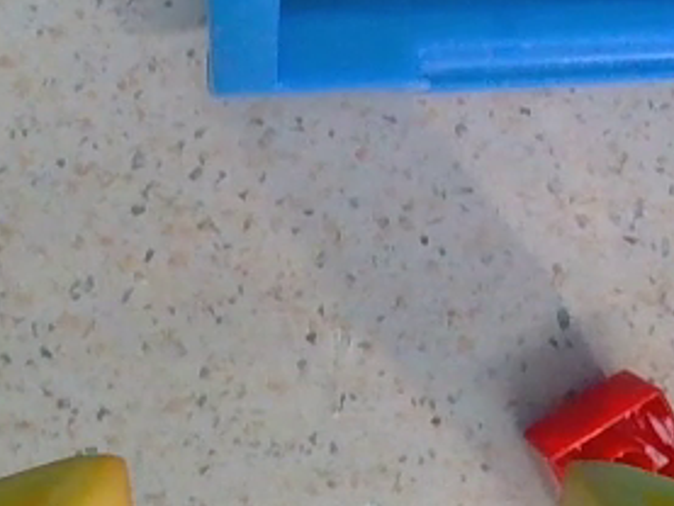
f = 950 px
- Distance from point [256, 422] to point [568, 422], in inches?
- Somewhere around 3.0 in.
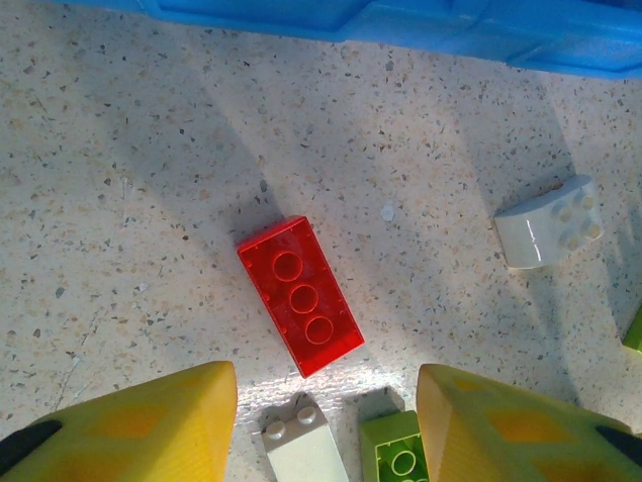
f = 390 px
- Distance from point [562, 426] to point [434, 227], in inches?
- Somewhere around 5.9 in.
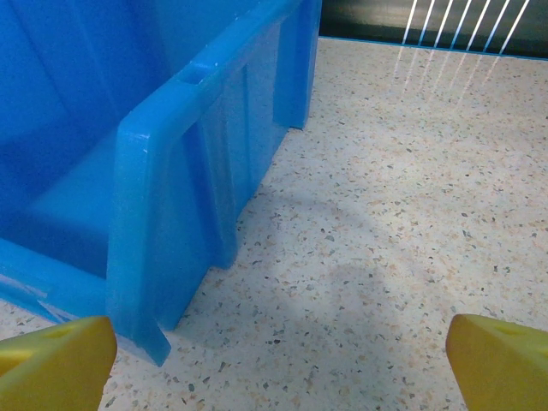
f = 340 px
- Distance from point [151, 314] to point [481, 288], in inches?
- Somewhere around 6.6 in.
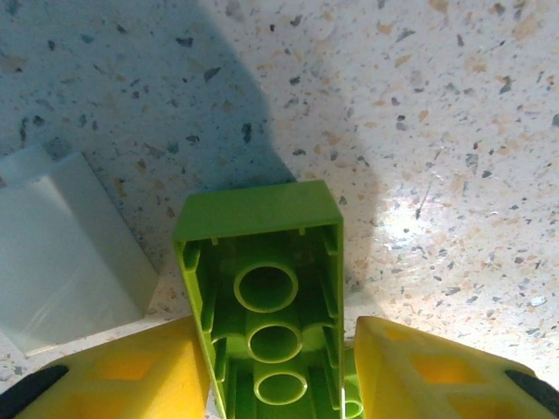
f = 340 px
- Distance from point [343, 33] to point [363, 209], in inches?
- Somewhere around 1.6 in.
